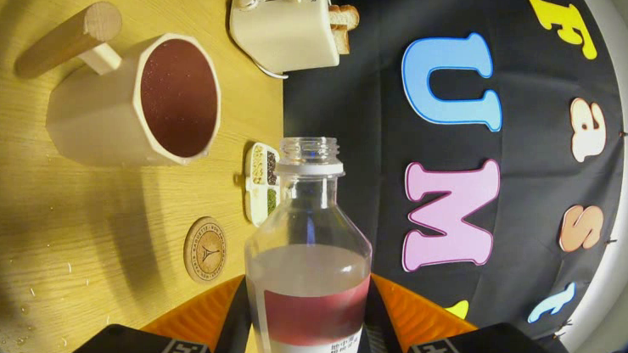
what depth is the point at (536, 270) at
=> 0.696 m.
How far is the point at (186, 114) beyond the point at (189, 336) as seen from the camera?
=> 0.089 m.
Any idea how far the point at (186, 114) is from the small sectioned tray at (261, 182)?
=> 0.290 m.
